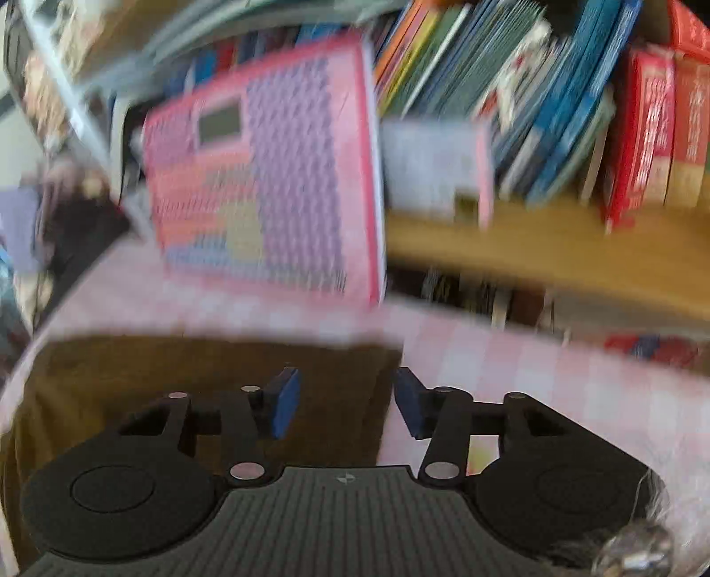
1. How far into the scene is the spot at pixel (422, 234), counting from the camera?
about 241 mm
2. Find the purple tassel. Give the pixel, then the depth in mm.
I can't tell, because I don't see any purple tassel.
3. Is the gap between the camera and the spot at pixel (419, 276) smaller than 500 mm?
yep
4. Could you estimate how far the pink toy keyboard at (266, 204) is from the camera?
about 298 mm
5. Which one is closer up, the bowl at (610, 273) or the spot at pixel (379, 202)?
No bowl in view, so I can't say.
